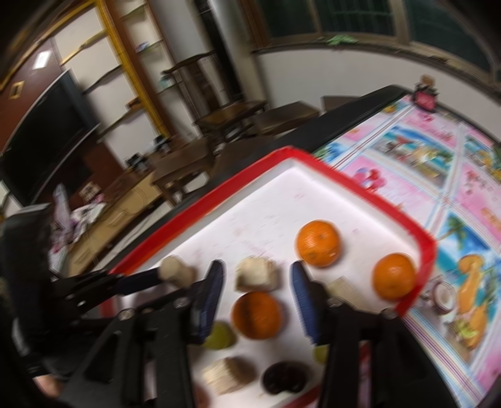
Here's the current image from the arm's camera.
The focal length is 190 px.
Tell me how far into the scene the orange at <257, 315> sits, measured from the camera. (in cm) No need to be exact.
11
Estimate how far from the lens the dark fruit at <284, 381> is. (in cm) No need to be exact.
9
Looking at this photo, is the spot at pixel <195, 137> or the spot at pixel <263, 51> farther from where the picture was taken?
spot at pixel <195, 137>
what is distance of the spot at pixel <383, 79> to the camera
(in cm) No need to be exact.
77
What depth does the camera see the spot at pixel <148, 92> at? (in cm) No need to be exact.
124
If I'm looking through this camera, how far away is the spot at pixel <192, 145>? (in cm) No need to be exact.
109
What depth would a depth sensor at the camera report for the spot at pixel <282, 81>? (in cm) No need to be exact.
144
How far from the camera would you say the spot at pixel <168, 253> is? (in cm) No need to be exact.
21
